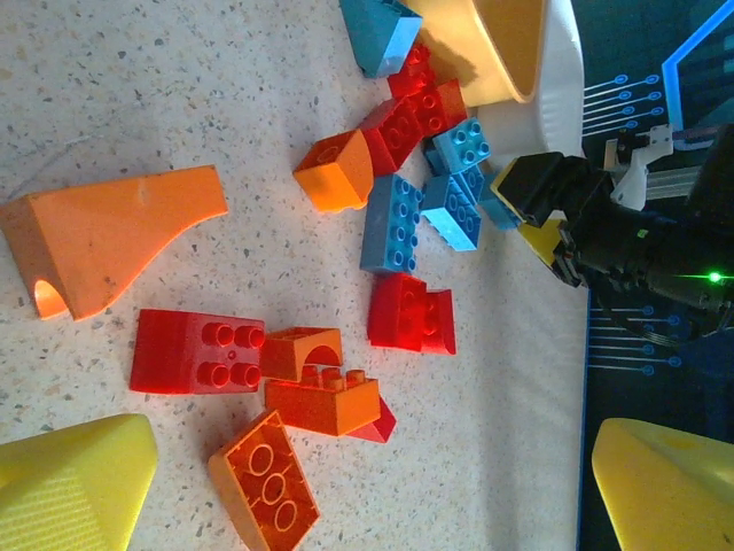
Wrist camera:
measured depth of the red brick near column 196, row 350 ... 174mm
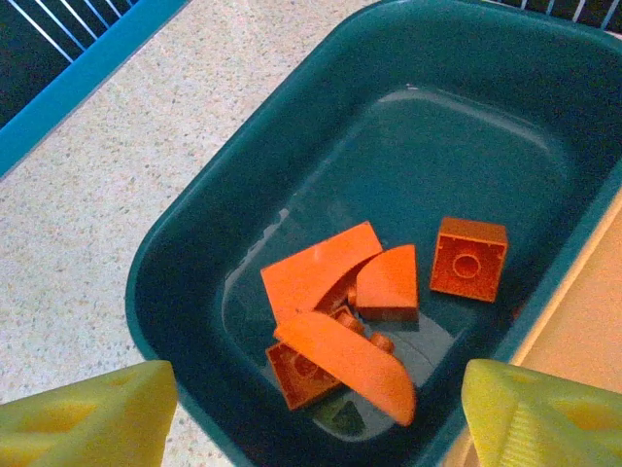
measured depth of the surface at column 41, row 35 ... 385mm
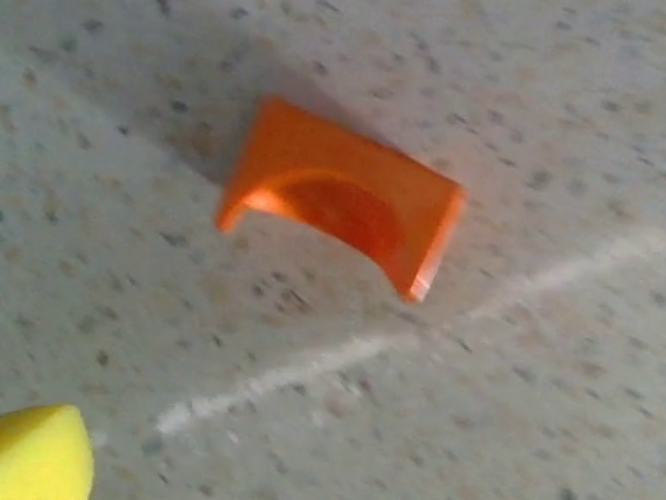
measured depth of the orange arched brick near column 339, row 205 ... 123mm
